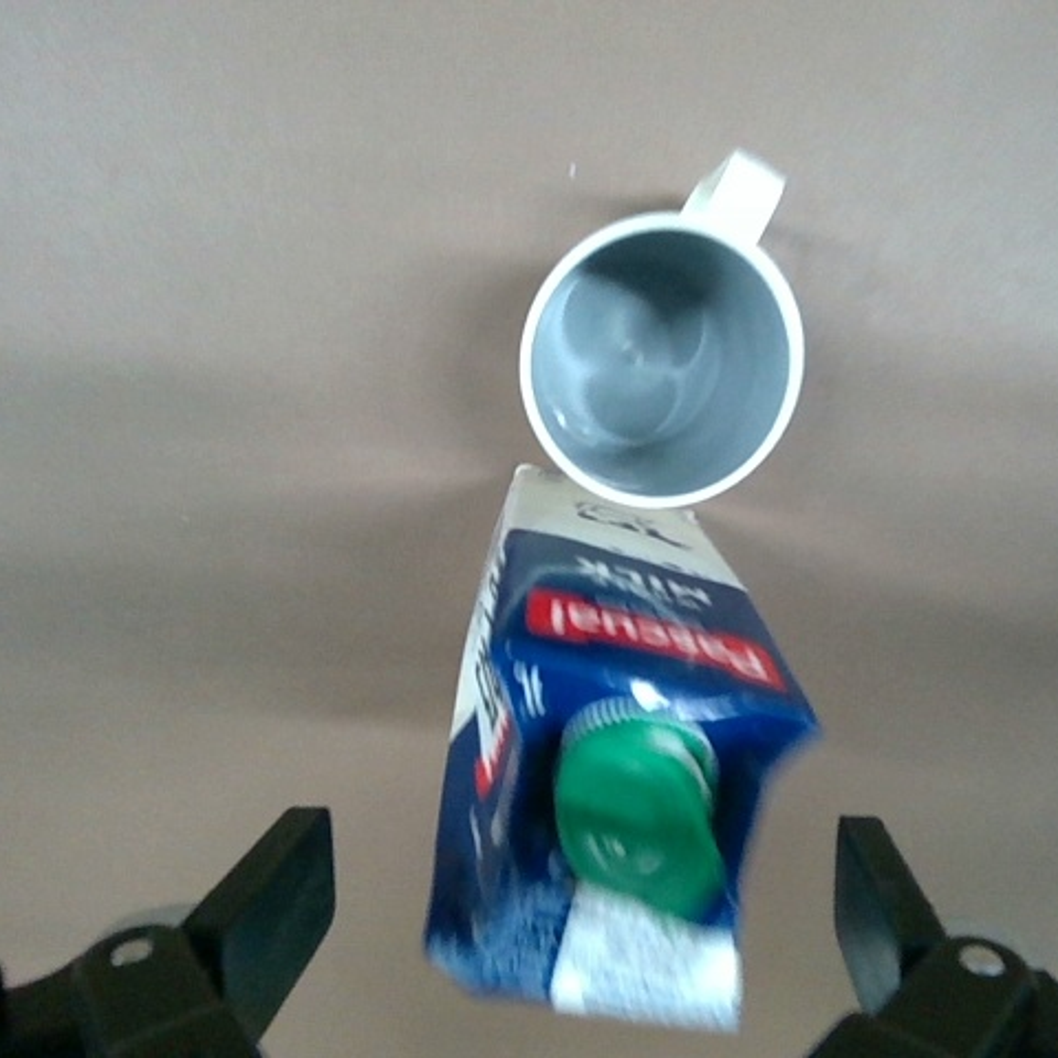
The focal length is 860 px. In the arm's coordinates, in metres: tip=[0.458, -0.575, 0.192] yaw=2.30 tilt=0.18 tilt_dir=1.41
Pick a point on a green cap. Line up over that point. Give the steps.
Green cap: pixel (638, 812)
Where the gripper would land: (585, 861)
Gap right in the image: about 0.008 m
Gap up in the image: about 0.017 m
Image right, in the arm's axes = (cos(yaw), sin(yaw)) = (cos(2.30), sin(2.30)) = (-0.666, 0.746)
Image up, in the arm's axes = (-sin(yaw), cos(yaw)) = (-0.746, -0.666)
Move = gap right * image right + gap up * image up = 0.008 * (-0.666, 0.746) + 0.017 * (-0.746, -0.666) = (-0.018, -0.005) m
Goal = tip + move = (0.458, -0.575) + (-0.018, -0.005) = (0.440, -0.580) m
Distance to move = sqrt((-0.018)^2 + (-0.005)^2) = 0.019 m
Lined up to begin with (within 0.02 m)? 0.019 < 0.02, so yes
